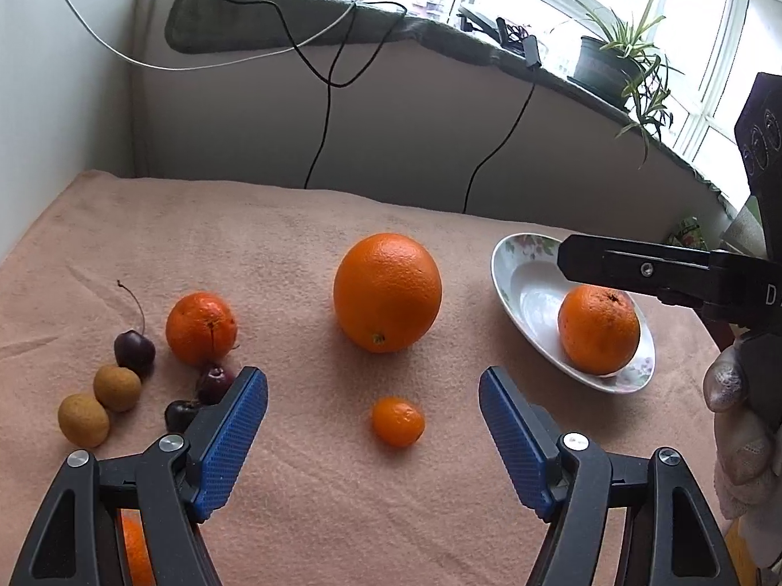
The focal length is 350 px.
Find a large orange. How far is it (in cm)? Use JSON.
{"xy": [388, 278], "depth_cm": 18.5}
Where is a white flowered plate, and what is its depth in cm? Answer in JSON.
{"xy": [531, 286], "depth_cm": 29.3}
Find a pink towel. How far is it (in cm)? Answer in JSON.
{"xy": [340, 537], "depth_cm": 12.6}
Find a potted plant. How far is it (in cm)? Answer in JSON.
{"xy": [620, 64], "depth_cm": 41.5}
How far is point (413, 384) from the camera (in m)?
0.203
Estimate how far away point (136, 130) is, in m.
0.371
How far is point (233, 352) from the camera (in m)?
0.190
